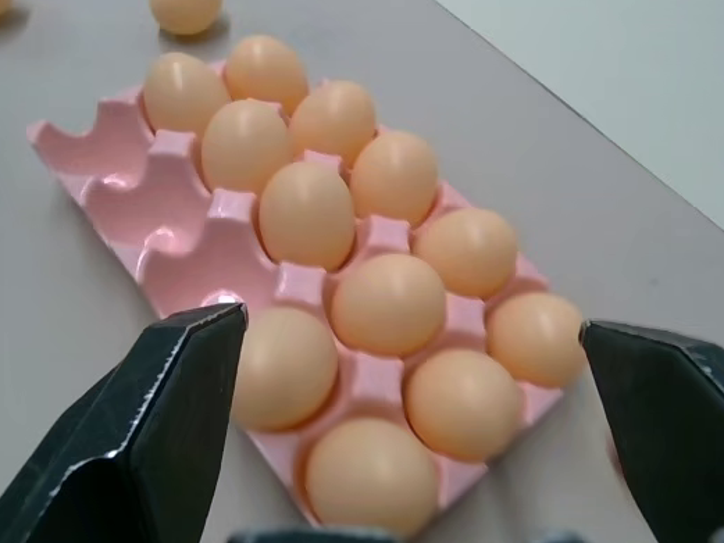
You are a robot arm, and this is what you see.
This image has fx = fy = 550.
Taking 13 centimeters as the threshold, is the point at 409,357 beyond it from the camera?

yes

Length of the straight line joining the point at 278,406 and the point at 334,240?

7.3 centimeters or so.

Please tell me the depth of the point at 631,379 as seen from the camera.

Around 8.4 centimeters.

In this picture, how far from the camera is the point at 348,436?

Approximately 17.2 centimeters.

